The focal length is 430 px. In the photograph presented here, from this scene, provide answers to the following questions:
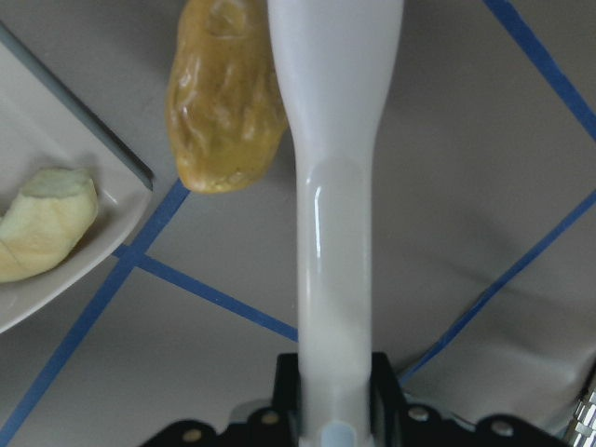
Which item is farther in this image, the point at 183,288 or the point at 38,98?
the point at 183,288

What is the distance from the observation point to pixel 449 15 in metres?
0.230

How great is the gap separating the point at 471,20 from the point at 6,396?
37.6cm

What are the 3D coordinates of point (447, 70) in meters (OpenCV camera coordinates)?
(0.082, -0.085, 0.244)

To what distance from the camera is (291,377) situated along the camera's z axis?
13.7 cm

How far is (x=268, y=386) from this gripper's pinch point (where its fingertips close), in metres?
0.190

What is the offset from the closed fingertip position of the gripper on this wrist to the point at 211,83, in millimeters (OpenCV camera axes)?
(-49, -118, 22)

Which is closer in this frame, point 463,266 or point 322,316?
point 322,316

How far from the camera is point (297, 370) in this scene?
0.475 feet

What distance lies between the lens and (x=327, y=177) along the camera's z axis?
125 millimetres

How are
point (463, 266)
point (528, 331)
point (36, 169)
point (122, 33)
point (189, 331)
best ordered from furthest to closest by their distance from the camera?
point (528, 331) → point (463, 266) → point (189, 331) → point (36, 169) → point (122, 33)

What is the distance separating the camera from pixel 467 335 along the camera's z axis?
0.350 m

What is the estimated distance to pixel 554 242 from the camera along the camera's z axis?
0.320 meters

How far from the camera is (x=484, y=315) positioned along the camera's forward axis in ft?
1.123

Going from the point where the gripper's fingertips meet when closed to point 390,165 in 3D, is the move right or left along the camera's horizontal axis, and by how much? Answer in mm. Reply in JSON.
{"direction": "right", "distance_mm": 43}

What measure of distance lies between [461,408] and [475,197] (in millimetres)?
215

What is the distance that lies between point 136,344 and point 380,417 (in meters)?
0.211

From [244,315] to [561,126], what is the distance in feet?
0.791

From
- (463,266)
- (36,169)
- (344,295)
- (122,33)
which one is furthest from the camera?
(463,266)

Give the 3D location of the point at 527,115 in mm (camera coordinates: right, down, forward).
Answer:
(139, -65, 266)

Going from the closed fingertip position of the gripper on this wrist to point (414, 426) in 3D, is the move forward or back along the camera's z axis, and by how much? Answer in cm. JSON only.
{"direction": "back", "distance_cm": 5.1}

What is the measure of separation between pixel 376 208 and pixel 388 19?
0.552 ft

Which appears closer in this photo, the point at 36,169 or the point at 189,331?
the point at 36,169

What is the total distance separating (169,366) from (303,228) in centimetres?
22.5

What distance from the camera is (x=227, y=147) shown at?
0.192m

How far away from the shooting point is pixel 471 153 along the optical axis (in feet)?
0.891

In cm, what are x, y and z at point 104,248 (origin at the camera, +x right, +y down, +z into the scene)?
(-10.5, 1.5, 22.8)
